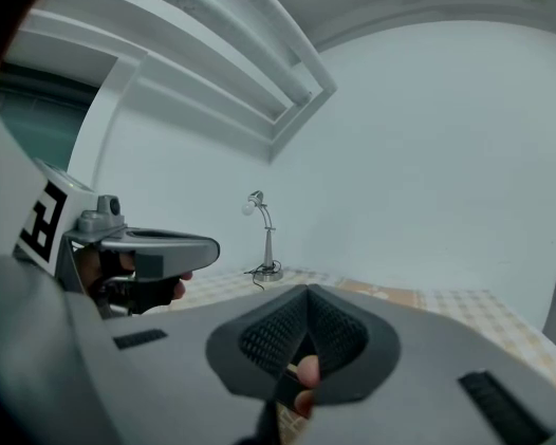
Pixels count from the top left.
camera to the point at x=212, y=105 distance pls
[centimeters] 80 centimeters
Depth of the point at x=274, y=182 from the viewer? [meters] 1.07 meters
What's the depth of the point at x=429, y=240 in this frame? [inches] 18 inches
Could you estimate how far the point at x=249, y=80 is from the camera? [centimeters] 81 centimeters
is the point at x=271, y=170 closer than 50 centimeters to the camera no
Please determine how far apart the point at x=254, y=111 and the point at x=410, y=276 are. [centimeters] 136 centimeters
